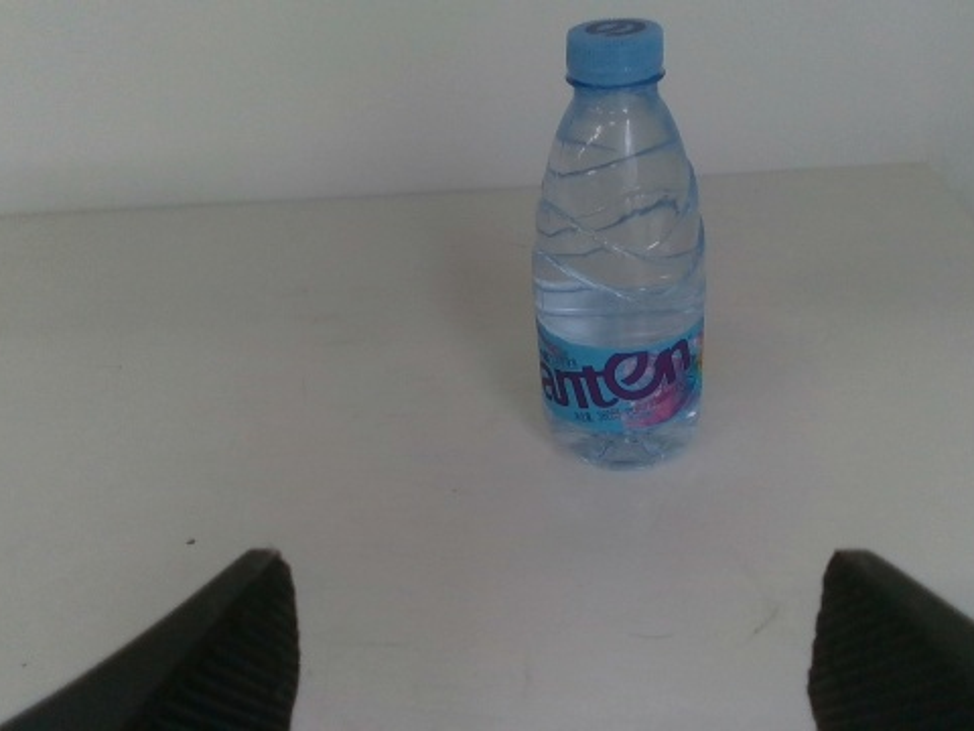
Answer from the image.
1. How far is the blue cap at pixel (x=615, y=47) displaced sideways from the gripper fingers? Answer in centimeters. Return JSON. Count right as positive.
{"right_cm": 2.5}
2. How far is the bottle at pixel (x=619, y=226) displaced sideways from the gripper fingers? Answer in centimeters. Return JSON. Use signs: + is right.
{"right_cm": 3.0}
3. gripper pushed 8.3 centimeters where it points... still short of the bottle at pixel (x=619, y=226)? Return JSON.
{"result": true}
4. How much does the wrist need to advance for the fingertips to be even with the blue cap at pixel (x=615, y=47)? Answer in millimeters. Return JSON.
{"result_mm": 198}
